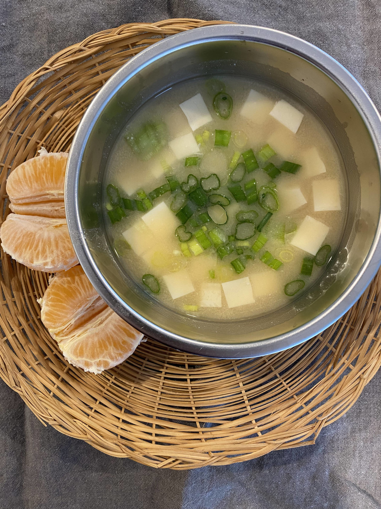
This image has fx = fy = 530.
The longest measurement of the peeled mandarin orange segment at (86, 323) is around 55 mm.
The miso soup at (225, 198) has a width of 126 mm.
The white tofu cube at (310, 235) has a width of 15 mm.
